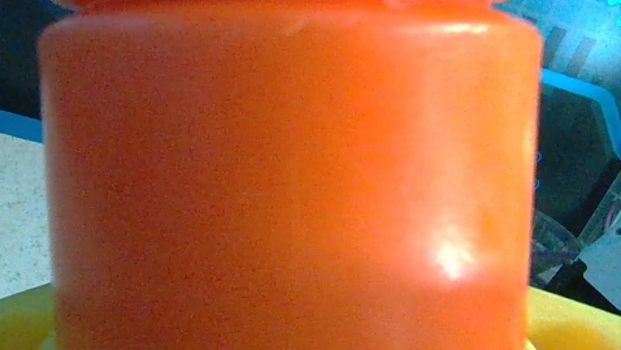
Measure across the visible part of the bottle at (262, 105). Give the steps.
Actual span ≈ 5.3 cm
Edges: (43, 105), (537, 105)
Span in pixels = 537 - 43 = 494 px
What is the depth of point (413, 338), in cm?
4.9
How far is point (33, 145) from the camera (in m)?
0.57
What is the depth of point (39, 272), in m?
0.41
